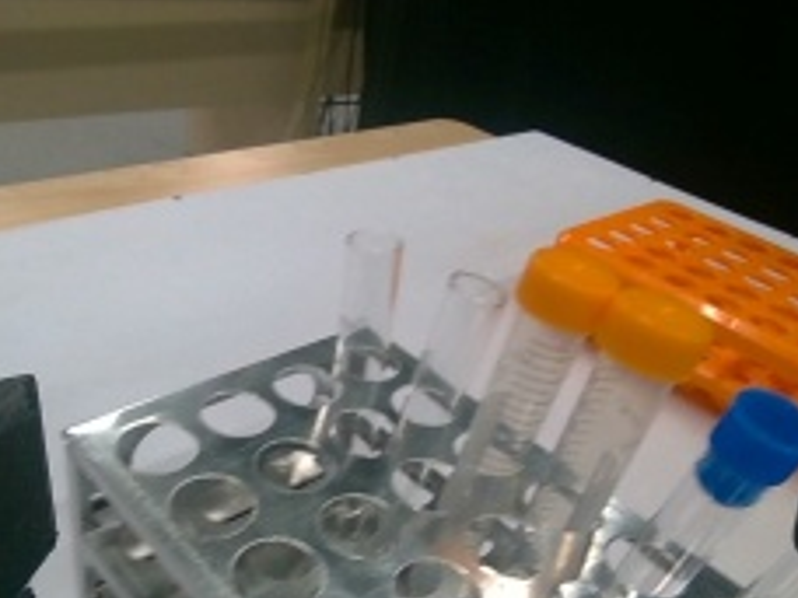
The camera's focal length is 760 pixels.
the blue cap located at [761, 438] real width ... 0.015 m
approx. length of the blue cap located at [761, 438] ... 0.023 m
the blue cap located at [761, 438] → the orange-capped tube located at [568, 292] length ... 0.048 m
the orange-capped tube located at [568, 292] camera distance ... 0.161 m
the blue cap located at [761, 438] distance from viewpoint ... 0.133 m
